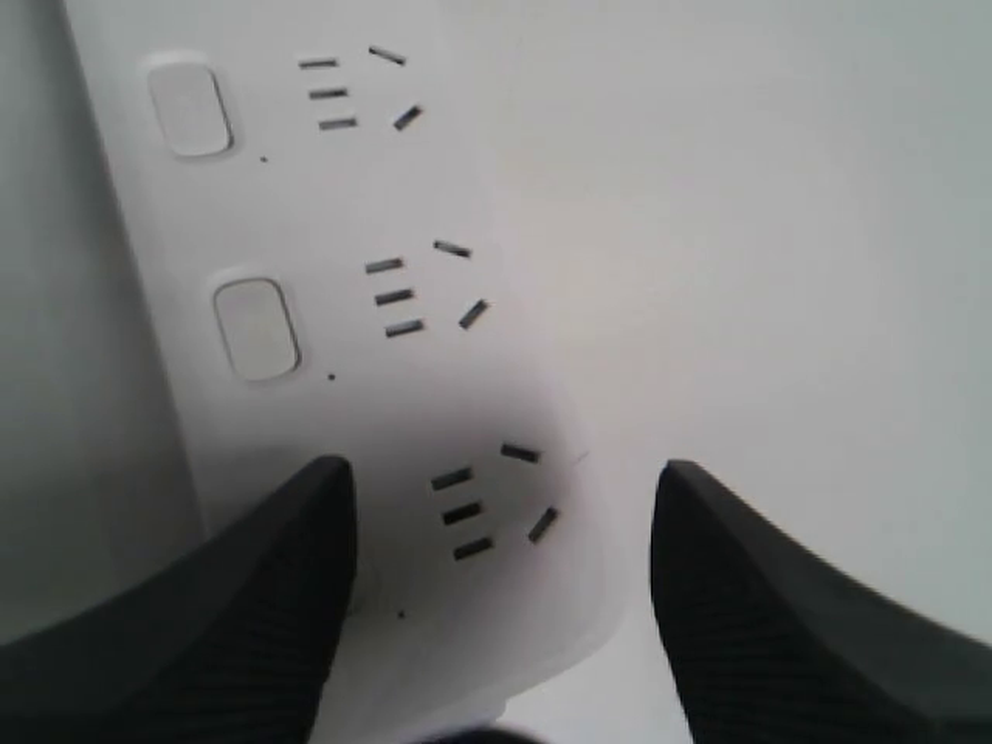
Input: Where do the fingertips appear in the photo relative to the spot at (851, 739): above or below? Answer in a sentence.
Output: The fingertips appear above the spot at (851, 739) in the photo.
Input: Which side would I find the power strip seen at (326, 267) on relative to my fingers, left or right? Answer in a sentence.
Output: To center on the power strip seen at (326, 267), the arm must translate left.
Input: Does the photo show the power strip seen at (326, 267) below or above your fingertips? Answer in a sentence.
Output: The power strip seen at (326, 267) appears above the fingertips in the photo.
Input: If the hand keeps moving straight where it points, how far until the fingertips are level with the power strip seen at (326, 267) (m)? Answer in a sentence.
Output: Along where the gripper points, the separation between its tips and the power strip seen at (326, 267) is 0.038 m.
